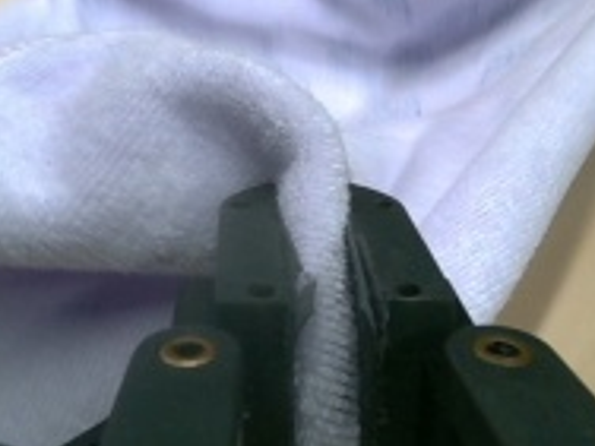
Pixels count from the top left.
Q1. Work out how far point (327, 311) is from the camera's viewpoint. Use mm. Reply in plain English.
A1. Point (327, 311) lies at roughly 89 millimeters from the camera.

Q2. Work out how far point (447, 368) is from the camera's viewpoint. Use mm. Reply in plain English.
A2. Point (447, 368) lies at roughly 67 millimeters from the camera.

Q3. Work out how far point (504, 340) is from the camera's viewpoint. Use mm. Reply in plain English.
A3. Point (504, 340) lies at roughly 71 millimeters from the camera.

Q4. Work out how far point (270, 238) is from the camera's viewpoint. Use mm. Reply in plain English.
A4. Point (270, 238) lies at roughly 87 millimeters from the camera.

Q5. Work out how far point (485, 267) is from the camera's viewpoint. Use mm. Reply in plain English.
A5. Point (485, 267) lies at roughly 121 millimeters from the camera.

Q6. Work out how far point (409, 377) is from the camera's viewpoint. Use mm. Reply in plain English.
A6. Point (409, 377) lies at roughly 74 millimeters from the camera.

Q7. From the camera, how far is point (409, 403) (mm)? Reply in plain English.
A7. Measured from the camera, point (409, 403) is 75 millimeters away.

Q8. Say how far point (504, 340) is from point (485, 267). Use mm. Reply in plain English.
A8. Point (504, 340) and point (485, 267) sit about 51 millimeters from each other.

